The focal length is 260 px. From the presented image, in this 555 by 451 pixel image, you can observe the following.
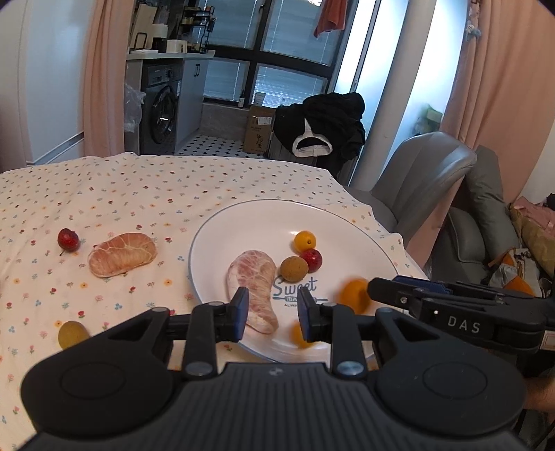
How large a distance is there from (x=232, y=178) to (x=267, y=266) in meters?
0.212

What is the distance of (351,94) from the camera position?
113.0 centimetres

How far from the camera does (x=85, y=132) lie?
83.9 cm

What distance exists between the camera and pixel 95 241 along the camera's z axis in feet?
0.770

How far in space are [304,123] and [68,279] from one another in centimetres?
108.3

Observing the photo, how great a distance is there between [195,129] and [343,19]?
5.858ft

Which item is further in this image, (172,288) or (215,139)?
(215,139)

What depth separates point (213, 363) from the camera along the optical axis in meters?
0.062

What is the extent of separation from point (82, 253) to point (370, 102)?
4.842 feet

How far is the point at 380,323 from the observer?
0.278 feet

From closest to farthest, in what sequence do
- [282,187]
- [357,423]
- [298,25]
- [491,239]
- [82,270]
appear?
[357,423] < [82,270] < [282,187] < [491,239] < [298,25]

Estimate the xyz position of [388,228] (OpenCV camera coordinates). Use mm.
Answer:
(464, -13, 988)

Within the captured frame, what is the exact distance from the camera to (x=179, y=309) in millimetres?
203

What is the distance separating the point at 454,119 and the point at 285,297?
1127 millimetres

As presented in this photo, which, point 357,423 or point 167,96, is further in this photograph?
point 167,96

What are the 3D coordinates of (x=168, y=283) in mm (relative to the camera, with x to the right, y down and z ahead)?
(-98, 47, 221)

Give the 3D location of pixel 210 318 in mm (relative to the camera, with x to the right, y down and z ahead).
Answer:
(-24, 31, 89)

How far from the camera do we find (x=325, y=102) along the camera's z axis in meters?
1.089

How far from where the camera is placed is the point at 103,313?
177 millimetres

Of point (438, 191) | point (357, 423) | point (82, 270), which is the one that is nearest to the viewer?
point (357, 423)

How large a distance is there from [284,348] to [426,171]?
1.018m

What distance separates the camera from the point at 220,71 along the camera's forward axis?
2292 mm
